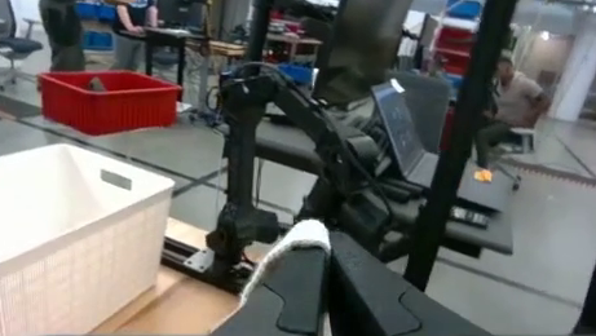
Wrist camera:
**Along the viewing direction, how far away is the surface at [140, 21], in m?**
4.183 metres

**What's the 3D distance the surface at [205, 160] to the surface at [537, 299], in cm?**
272.7 centimetres

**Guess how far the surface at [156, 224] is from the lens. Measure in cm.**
74.0 centimetres

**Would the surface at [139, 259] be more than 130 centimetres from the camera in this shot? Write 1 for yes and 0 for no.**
0

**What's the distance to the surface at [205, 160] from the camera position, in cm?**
378.3 centimetres

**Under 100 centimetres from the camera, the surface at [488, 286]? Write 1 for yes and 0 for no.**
0

